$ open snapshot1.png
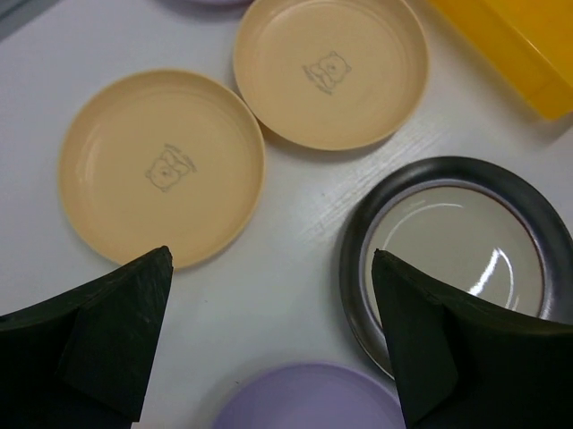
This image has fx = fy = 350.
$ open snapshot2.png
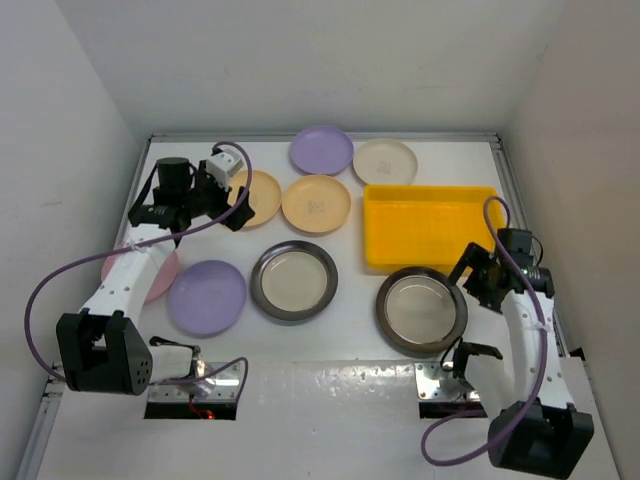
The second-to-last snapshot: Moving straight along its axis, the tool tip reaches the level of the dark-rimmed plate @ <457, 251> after 11 cm.
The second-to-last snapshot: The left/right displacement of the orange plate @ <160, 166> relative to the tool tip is 12 cm left.
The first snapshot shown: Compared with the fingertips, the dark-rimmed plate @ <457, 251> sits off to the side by 17 cm right.
